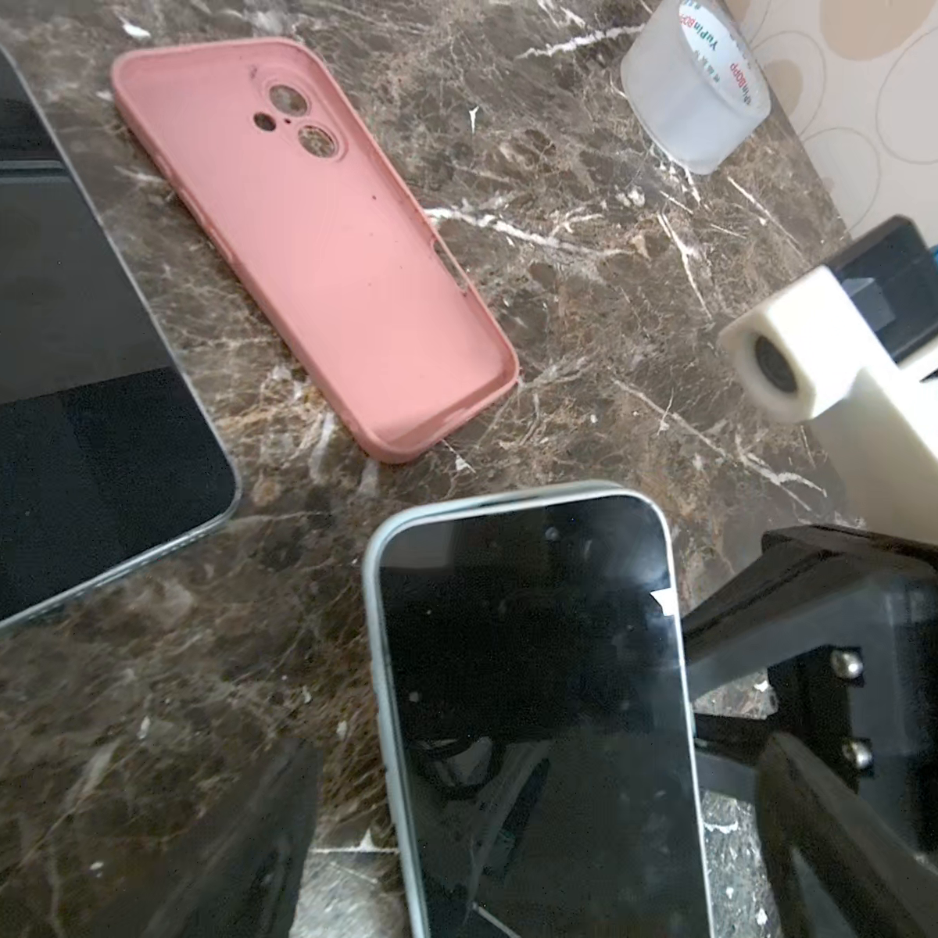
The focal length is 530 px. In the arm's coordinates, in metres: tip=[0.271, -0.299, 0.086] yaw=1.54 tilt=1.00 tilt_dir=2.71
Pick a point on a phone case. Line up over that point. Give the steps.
Phone case: at (278, 170)
Spot straight below the gripper: (448, 763)
Gap right in the picture ≈ -0.064 m
Gap up in the picture ≈ 0.179 m
Picture right, in the arm's axes = (cos(yaw), sin(yaw)) = (cos(1.54), sin(1.54)) = (0.031, 1.000)
Picture up, in the arm's axes = (-sin(yaw), cos(yaw)) = (-1.000, 0.031)
Move = gap right * picture right + gap up * picture up = -0.064 * (0.031, 1.000) + 0.179 * (-1.000, 0.031) = (-0.181, -0.058) m
New position = tip + move = (0.271, -0.299) + (-0.181, -0.058) = (0.090, -0.357) m
Distance to move = sqrt((-0.181)^2 + (-0.058)^2) = 0.190 m
Lined up already (within 0.02 m)? 0.190 >= 0.02, so no
